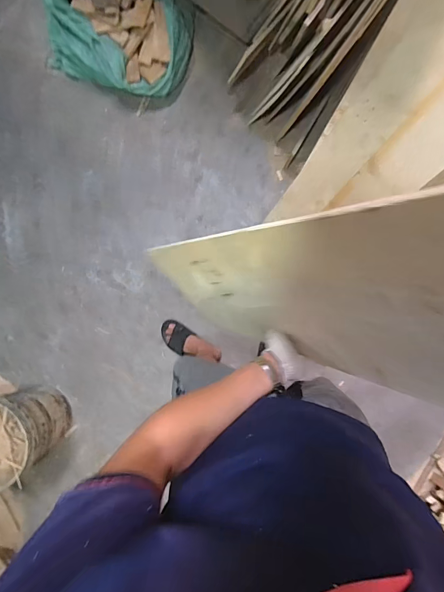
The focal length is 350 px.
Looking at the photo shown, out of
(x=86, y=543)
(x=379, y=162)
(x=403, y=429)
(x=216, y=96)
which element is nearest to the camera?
(x=86, y=543)

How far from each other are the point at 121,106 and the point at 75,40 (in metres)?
0.235

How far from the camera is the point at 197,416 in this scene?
459 millimetres

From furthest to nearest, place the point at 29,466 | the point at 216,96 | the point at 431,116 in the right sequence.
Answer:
1. the point at 216,96
2. the point at 29,466
3. the point at 431,116

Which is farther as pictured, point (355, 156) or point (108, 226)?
point (108, 226)

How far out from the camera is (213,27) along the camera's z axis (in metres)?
1.347

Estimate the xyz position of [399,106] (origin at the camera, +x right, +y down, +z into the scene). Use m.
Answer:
(0.461, -0.488, 0.895)

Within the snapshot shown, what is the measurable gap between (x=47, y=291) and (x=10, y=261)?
177 millimetres

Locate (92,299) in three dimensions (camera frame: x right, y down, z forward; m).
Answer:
(-0.505, 0.017, 1.402)

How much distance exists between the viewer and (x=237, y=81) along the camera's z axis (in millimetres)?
1401

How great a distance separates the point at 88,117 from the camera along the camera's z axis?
139.0 cm

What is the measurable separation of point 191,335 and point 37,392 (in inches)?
24.35

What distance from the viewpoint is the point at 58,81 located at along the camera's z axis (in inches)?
54.06

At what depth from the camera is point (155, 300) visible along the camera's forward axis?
4.554 feet

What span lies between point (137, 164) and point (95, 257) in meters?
0.401

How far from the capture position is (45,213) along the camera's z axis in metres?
1.406

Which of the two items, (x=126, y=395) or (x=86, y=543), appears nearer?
(x=86, y=543)

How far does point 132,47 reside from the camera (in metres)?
1.276

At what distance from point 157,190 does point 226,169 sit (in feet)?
0.943

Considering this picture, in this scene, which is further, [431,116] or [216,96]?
[216,96]

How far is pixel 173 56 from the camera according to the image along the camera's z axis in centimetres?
127.7

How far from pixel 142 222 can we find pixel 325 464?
4.024ft

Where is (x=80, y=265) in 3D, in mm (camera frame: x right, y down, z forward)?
(-552, -118, 1405)
